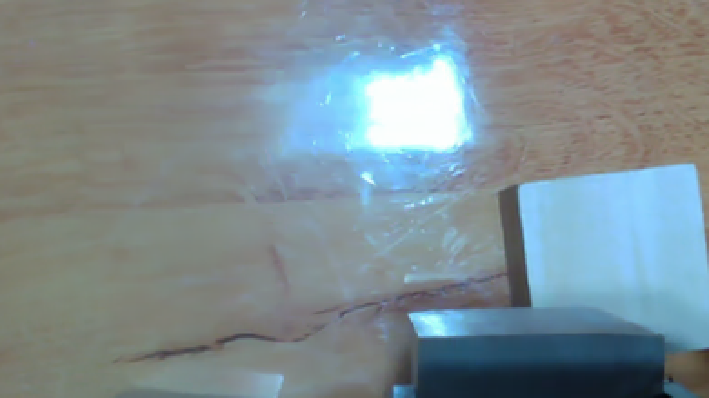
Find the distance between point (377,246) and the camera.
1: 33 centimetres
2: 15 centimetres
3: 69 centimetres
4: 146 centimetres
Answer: 1
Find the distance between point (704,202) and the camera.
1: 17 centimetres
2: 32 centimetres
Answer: 2
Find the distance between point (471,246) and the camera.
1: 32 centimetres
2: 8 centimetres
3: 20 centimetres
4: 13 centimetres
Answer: 1
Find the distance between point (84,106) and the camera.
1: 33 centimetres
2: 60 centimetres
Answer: 1
